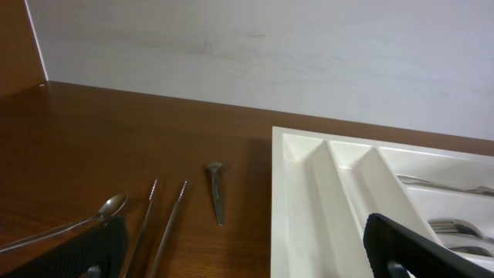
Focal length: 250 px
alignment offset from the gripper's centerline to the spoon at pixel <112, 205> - 16.6 centimeters left, then 13.5 centimeters down.
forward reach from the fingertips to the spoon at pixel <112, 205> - 16.7 centimeters.
